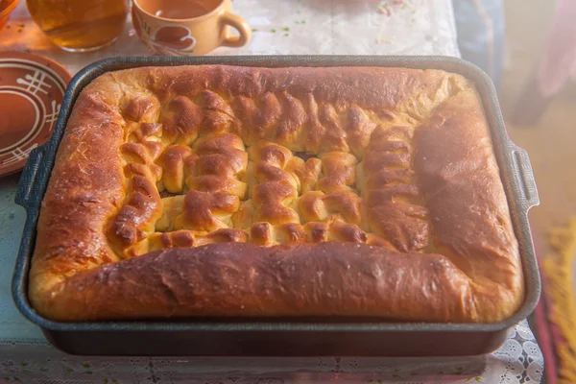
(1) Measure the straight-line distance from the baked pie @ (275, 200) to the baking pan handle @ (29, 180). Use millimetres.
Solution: 191 millimetres
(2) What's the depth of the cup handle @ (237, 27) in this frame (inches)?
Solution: It's about 29.6 inches away.
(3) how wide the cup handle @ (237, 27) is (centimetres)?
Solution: I'd estimate 2.4 centimetres.
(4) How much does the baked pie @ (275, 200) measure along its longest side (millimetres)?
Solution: It's 355 millimetres long.
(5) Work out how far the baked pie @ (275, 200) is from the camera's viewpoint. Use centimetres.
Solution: I'd estimate 61.1 centimetres.
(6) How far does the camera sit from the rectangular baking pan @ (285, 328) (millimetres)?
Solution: 549 millimetres, roughly.
